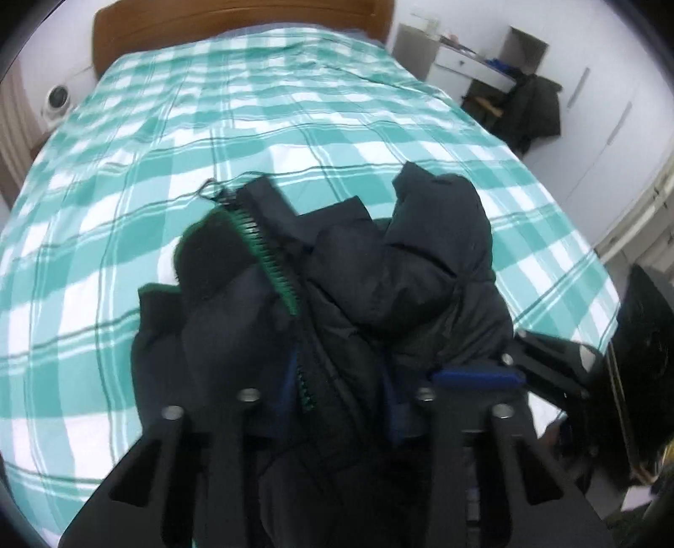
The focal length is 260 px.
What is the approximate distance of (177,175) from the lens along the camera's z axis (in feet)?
1.16

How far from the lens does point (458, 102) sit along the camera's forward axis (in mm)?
1447

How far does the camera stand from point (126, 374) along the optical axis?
0.19 m

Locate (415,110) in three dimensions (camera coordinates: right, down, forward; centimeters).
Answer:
(26.2, -54.3, 68.1)

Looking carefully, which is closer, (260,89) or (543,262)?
(543,262)

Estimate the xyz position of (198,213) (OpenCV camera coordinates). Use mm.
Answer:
(-182, -89, 306)

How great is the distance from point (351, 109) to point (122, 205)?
586 millimetres

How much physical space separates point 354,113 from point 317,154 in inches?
10.54

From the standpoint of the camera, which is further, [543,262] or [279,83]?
[279,83]

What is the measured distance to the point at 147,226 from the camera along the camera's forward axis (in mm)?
285

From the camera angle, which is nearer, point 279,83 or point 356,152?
point 356,152

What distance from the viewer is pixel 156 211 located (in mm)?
301

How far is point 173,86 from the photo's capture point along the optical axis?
59.1 centimetres

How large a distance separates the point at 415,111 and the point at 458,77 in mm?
1181

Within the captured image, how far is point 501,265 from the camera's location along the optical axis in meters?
0.37

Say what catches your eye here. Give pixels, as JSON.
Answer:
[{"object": "green zipper", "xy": [270, 257]}, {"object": "bunched black jacket", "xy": [337, 287]}]

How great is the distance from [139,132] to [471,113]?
2251 millimetres

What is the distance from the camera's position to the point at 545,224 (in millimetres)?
479
